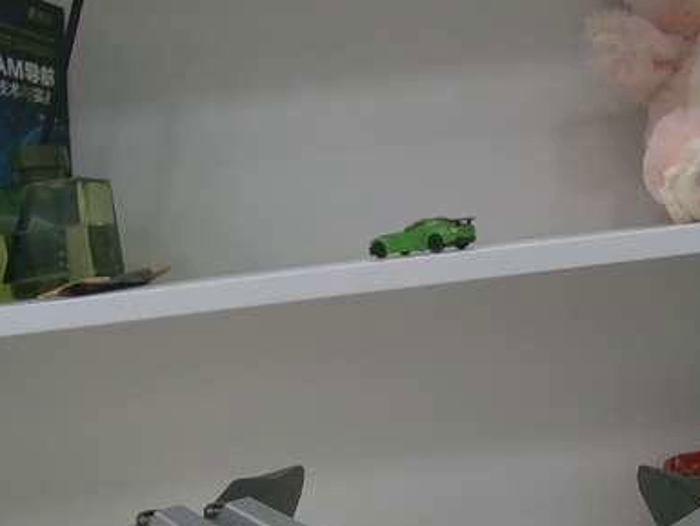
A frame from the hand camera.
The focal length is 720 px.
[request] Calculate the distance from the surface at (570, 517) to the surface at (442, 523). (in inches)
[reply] 5.0 inches or so.
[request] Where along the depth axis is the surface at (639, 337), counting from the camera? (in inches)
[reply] The camera is 26.3 inches from the surface at (639, 337).
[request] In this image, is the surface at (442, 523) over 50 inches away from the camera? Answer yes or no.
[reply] no
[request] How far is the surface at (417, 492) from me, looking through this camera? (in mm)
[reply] It's roughly 694 millimetres from the lens.
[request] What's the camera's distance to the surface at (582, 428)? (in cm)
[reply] Roughly 67.7 centimetres.
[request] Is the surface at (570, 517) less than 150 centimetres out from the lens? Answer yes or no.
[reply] yes
